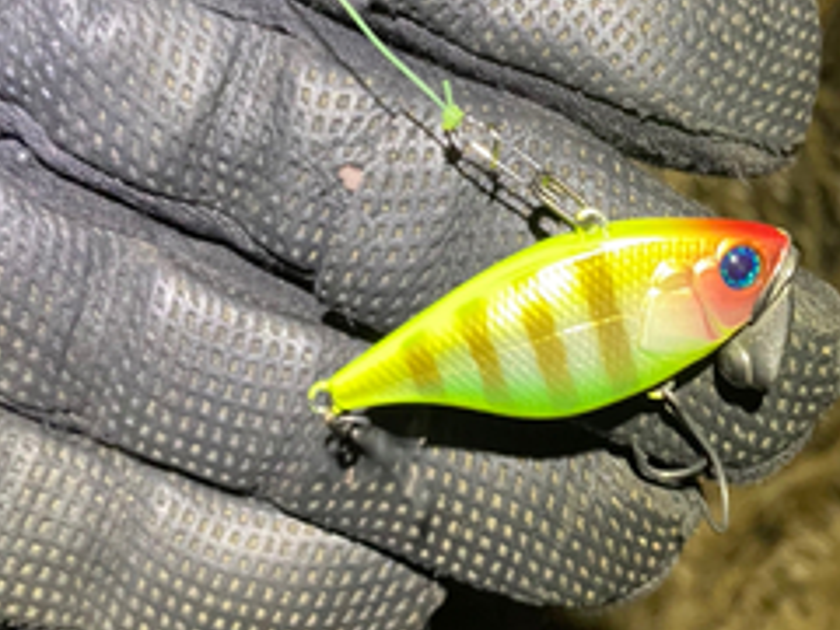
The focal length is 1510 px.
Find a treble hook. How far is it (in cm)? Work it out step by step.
Position in the image: (687, 470)
Edges: (652, 393), (726, 530)
Size in the image = √((726 - 652)² + (530 - 393)²) = 156 px
True size ≈ 1.6 cm
Depth = focal length · true size / size in the image = 1510 · 1.6 / 156 = 15.5 cm
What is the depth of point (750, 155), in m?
0.160
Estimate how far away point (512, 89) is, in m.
0.153
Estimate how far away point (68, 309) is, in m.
0.140
